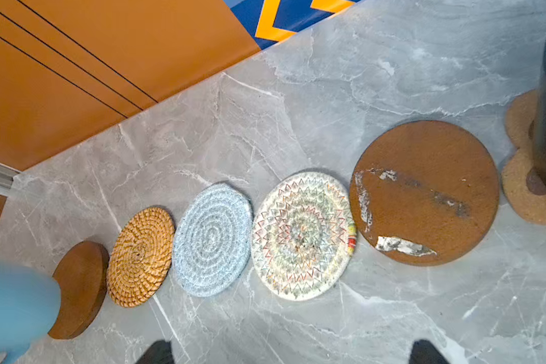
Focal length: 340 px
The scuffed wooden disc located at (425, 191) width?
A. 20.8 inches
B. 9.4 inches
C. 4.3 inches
C

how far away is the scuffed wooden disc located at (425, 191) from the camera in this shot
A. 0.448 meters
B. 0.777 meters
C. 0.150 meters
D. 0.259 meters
D

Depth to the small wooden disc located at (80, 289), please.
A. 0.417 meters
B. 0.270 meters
A

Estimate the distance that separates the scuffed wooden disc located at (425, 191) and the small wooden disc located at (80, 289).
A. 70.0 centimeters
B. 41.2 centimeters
B

